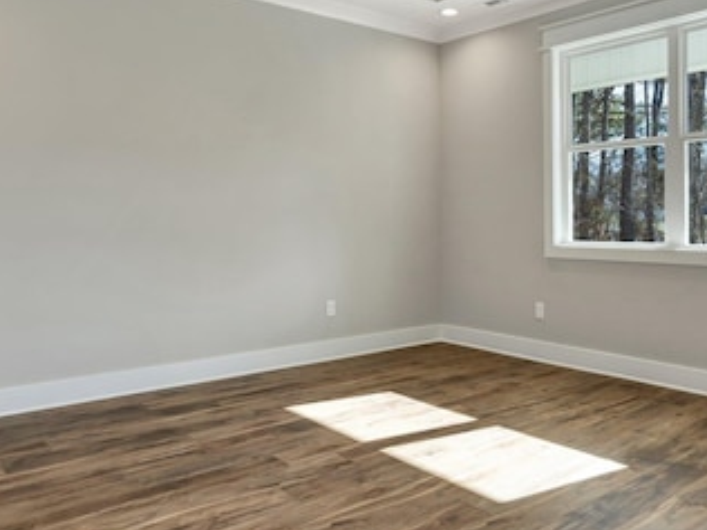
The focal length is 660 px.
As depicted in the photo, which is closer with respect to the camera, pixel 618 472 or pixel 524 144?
pixel 618 472

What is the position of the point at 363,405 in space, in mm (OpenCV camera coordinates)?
(79, 831, 4038)

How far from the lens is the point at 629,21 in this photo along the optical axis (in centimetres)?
429

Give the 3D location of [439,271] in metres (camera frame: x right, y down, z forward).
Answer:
(0.80, 0.05, 5.96)

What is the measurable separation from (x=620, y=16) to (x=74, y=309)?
406cm

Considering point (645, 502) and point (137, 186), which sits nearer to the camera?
point (645, 502)

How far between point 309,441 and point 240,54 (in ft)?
9.15

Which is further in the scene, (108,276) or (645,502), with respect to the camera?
(108,276)

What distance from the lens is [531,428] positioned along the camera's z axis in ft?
11.5

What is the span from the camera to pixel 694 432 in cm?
334

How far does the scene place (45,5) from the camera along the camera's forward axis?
403 cm

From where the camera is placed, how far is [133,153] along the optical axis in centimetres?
438

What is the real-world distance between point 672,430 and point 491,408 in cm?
100

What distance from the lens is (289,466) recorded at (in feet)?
10.3

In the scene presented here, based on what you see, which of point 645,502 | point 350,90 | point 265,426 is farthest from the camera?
point 350,90

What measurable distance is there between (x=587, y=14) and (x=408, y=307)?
2795 mm

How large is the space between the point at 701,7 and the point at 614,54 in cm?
77

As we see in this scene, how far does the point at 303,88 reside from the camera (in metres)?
5.07

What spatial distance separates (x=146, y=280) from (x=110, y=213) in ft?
1.59

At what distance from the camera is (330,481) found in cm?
294

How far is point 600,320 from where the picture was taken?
15.3 feet

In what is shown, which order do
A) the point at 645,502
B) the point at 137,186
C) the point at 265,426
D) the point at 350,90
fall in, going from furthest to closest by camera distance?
the point at 350,90
the point at 137,186
the point at 265,426
the point at 645,502

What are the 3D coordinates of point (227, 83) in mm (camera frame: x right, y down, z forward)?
(-875, -1290, 4720)
